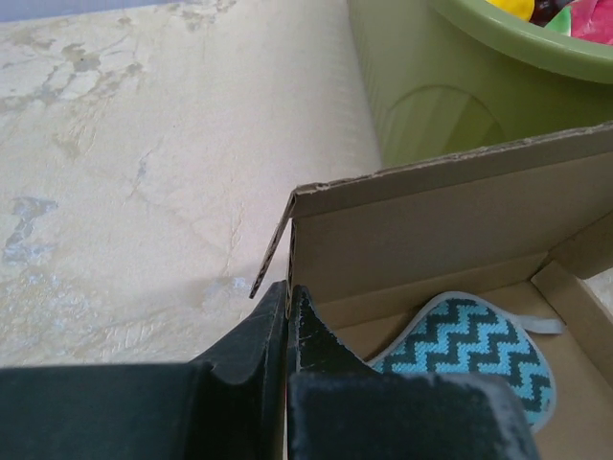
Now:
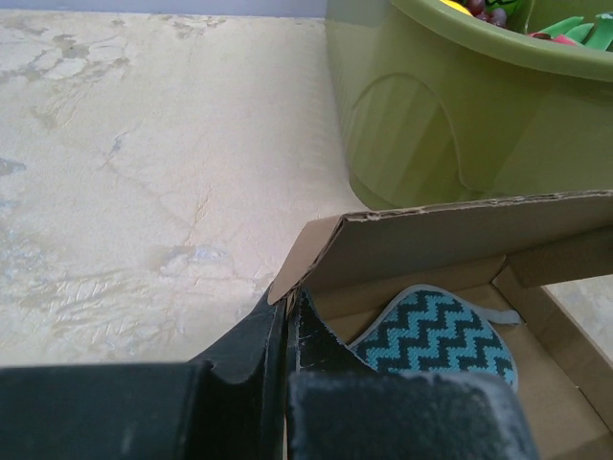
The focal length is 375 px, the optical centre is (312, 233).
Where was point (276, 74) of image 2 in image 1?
[297, 61]
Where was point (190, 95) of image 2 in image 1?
[209, 99]
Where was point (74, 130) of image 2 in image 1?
[97, 157]
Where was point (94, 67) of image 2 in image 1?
[107, 79]
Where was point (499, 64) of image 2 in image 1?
[573, 80]
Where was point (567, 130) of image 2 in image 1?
out of view
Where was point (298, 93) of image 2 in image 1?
[323, 82]
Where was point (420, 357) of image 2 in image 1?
hidden
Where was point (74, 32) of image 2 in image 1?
[82, 39]
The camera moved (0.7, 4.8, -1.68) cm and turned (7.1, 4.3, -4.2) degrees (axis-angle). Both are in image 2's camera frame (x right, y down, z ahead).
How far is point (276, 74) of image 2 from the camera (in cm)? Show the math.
Same point in image 1: (297, 61)
Lens distortion: small
With the camera's turn undone = (297, 61) rotated by (-7.1, -4.3, 4.2) degrees = (281, 112)
Shift in y = 112 − 74 = 38 px
Pixels from centre = 112 − 233 = -121 px
Depth = (focal length × move down − pixels from centre × move ahead) / shift = (375 × 4.8 − (-121) × (-1.68)) / 38 = (1800 − 203.28) / 38 = 1596.72 / 38 = 42.0 cm
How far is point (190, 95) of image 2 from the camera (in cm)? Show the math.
Same point in image 1: (209, 99)
Lens distortion: small
With the camera's turn undone = (209, 99) rotated by (-7.1, -4.3, 4.2) degrees = (191, 139)
Shift in y = 139 − 95 = 44 px
Pixels from centre = 139 − 233 = -94 px
Depth = (focal length × move down − pixels from centre × move ahead) / shift = (375 × 4.8 − (-94) × (-1.68)) / 44 = (1800 − 157.92) / 44 = 1642.08 / 44 = 37.3 cm
